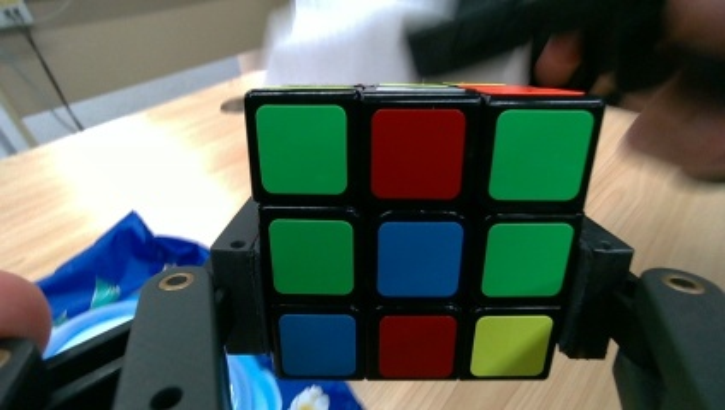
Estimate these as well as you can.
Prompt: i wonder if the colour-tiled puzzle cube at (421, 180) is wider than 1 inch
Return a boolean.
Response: true

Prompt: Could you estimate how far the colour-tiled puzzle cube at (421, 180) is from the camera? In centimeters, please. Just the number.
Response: 6.5

